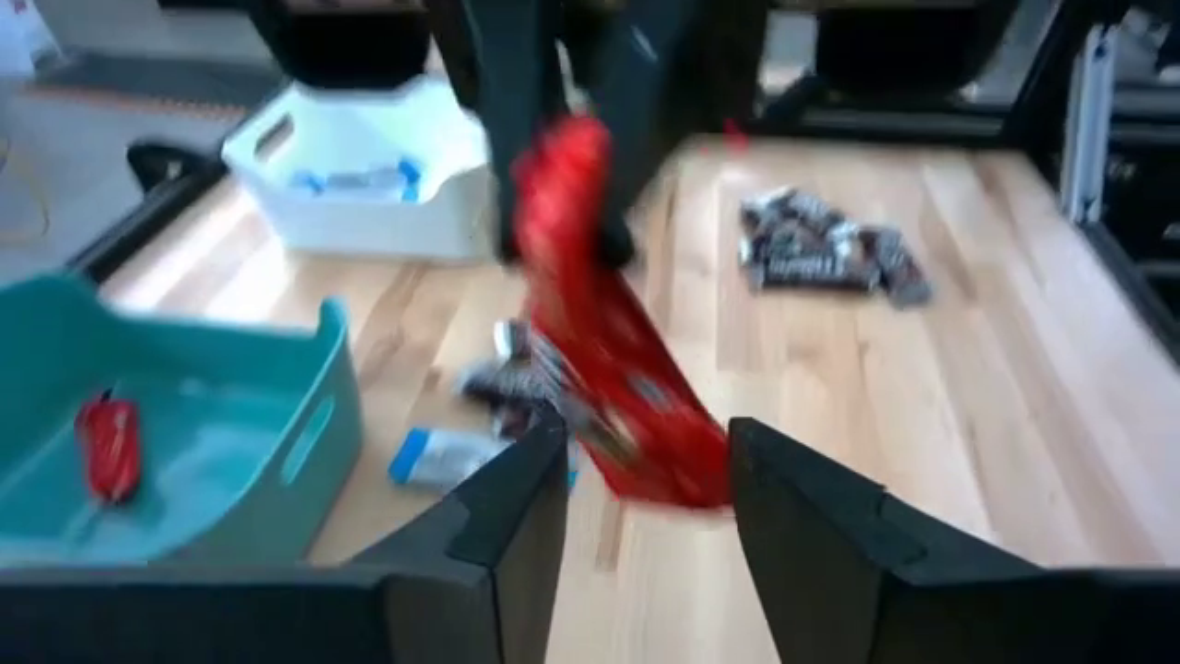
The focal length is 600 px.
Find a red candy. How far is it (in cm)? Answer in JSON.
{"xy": [587, 316], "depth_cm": 10.3}
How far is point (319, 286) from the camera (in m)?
0.428
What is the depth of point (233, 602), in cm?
3.5
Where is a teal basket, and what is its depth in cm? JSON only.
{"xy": [244, 395], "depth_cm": 35.0}
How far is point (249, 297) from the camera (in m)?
0.421
